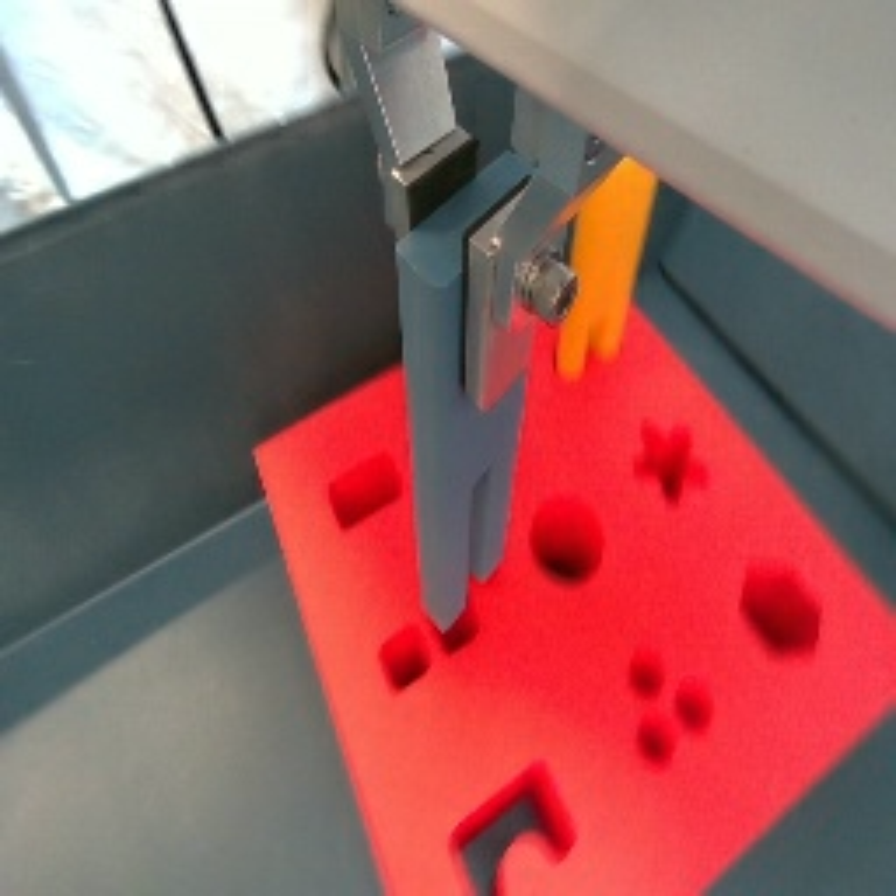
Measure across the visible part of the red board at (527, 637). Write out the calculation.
Physical span: about 23.5 cm
Edges: (331, 698), (829, 545)
Span in pixels = sqrt((829 - 331)^2 + (698 - 545)^2) = 521 px
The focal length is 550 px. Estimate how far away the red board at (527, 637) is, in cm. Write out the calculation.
Distance = focal length * physical span / span in pixels = 550 * 23.5 / 521 = 24.8 cm
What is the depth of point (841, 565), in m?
0.250
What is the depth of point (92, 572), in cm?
30.4
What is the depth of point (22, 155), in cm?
25.5
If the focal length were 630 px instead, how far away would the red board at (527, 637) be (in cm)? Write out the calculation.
Distance = focal length * physical span / span in pixels = 630 * 23.5 / 521 = 28.4 cm
